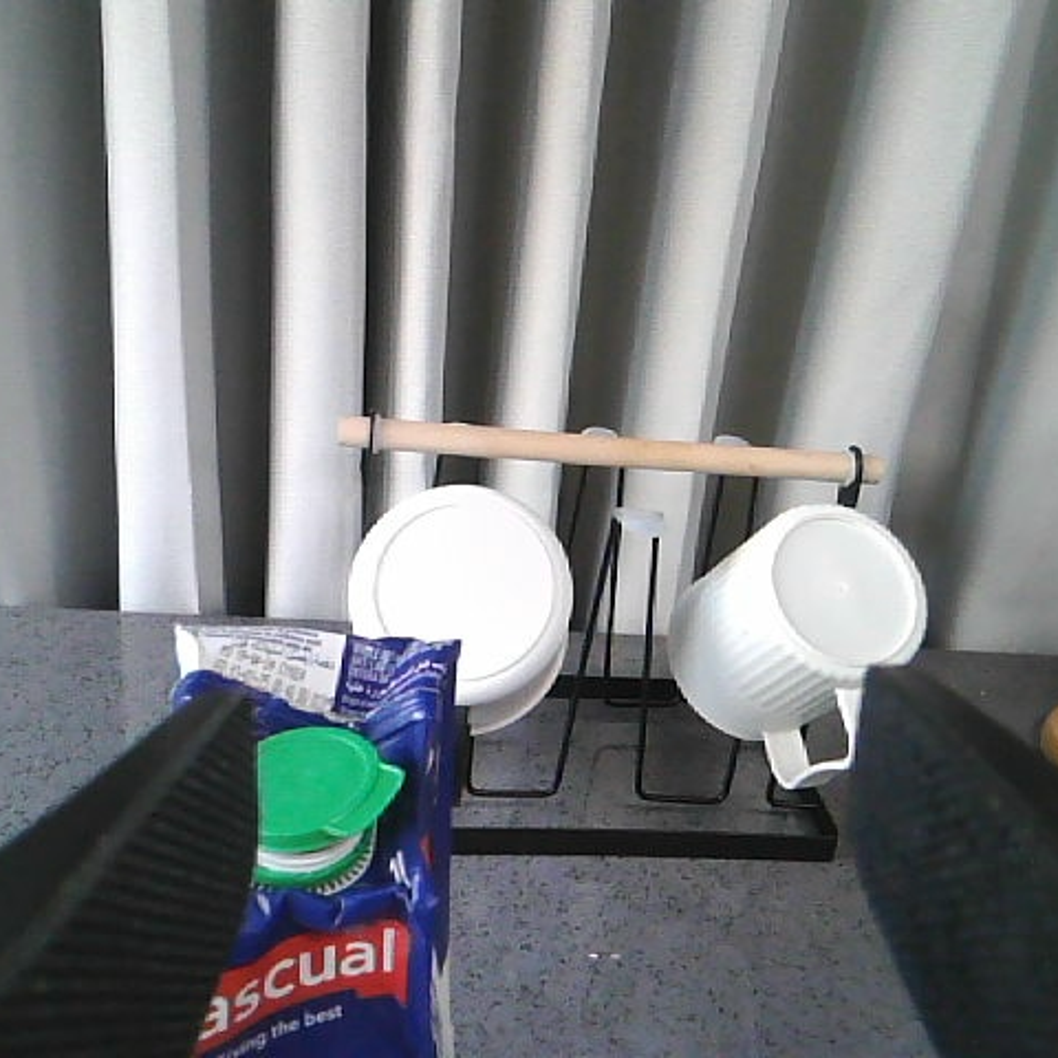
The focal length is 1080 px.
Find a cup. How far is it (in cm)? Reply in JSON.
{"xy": [818, 600], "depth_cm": 42.9}
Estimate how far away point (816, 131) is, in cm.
60.4
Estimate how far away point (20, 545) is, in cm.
62.0
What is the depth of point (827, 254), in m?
0.629
